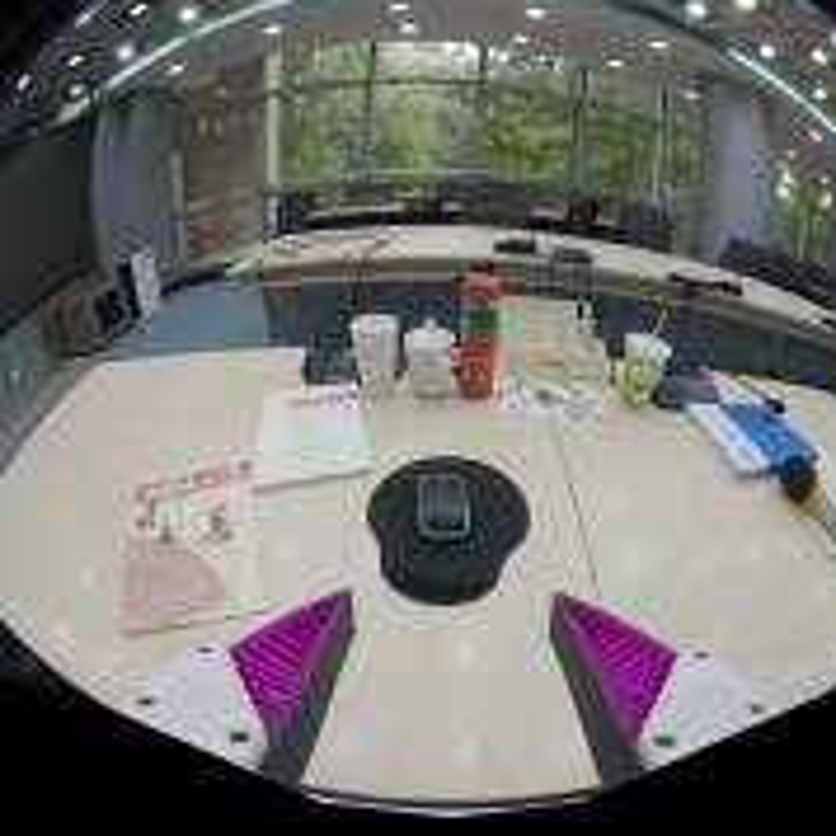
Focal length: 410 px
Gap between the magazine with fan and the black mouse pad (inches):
5.7
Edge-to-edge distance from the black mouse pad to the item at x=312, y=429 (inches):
1.5
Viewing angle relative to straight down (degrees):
55
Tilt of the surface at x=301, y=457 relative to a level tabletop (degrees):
2
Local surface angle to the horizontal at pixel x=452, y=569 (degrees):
3
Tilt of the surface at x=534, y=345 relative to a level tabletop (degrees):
25
